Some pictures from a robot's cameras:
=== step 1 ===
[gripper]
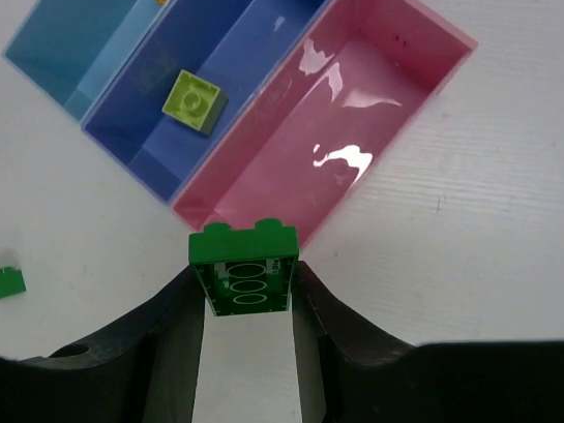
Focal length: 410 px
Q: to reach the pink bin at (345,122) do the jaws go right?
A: yes
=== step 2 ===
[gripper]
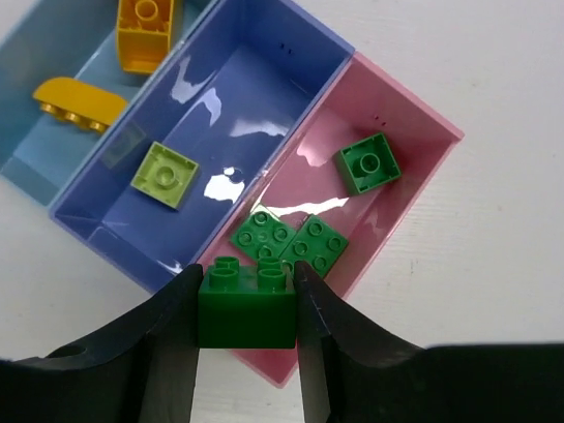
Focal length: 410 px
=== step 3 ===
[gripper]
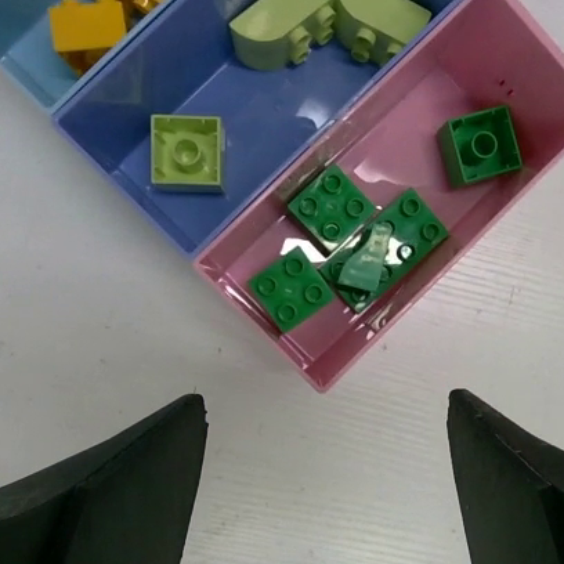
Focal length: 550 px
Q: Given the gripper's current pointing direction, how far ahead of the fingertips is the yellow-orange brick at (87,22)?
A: approximately 6.9 inches
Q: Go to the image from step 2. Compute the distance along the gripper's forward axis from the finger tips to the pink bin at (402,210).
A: approximately 2.5 inches
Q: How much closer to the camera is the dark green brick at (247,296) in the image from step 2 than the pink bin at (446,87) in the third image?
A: 6.2 inches
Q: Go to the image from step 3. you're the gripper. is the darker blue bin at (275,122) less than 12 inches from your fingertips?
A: yes
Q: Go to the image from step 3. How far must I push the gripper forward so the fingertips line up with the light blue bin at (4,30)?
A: approximately 7.5 inches
